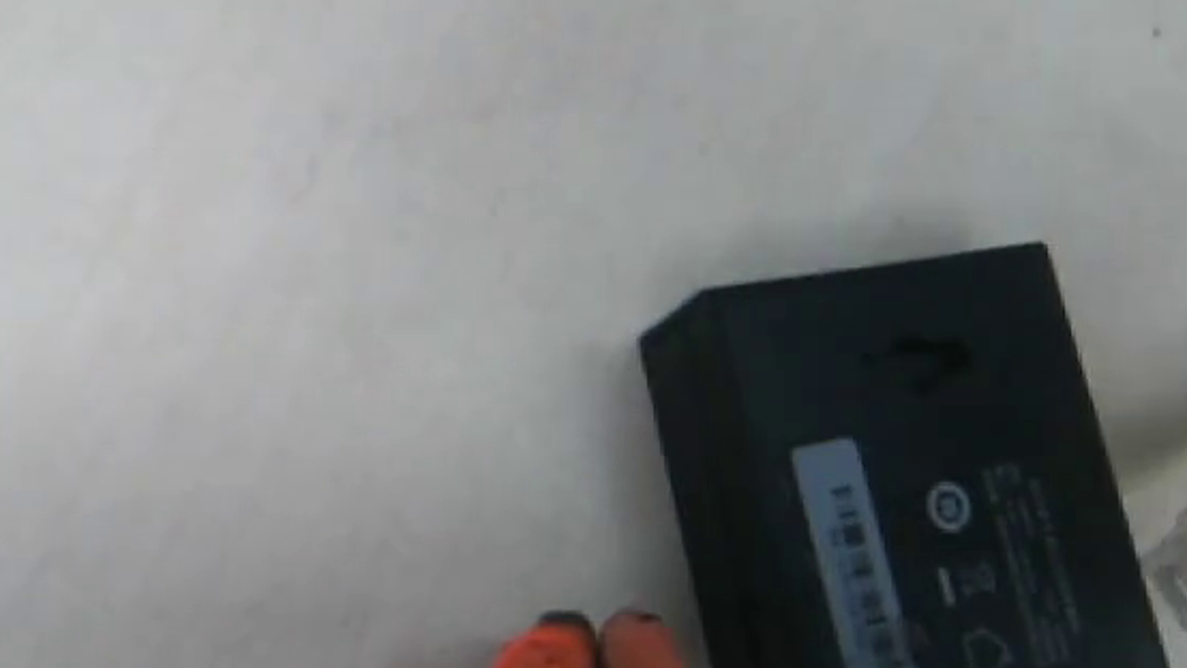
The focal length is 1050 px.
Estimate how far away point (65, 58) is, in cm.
13.4
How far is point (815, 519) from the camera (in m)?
0.12
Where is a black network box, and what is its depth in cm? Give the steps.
Position in the image: (935, 647)
Edges: (712, 658), (1130, 538)
Size in pixels = sqrt((1130 - 712)^2 + (658 - 538)^2) = 435 px
True size: about 5.7 cm
Depth = focal length * true size / size in pixels = 1050 * 5.7 / 435 = 13.8 cm
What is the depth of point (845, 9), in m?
0.18
